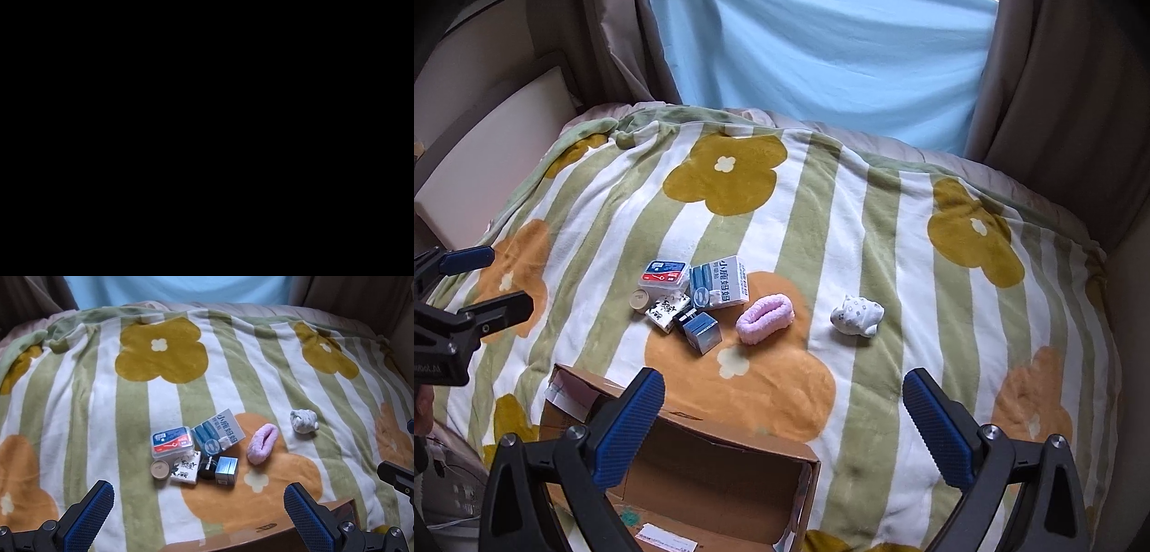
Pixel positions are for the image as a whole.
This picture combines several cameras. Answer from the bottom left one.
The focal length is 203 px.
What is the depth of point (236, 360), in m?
0.52
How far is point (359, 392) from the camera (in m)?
0.49
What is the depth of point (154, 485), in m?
0.35
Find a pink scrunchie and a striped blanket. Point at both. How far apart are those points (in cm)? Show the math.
Pink scrunchie: at (262, 443), depth ≈ 37.2 cm
Striped blanket: at (101, 408), depth ≈ 40.4 cm
Gap across the image ≈ 34.1 cm
Depth gap = 40.4 − 37.2 = 3.2 cm
Distance = √(gap across the image² + depth gap²) = √(34.1² + 3.2²) = 34.2 cm
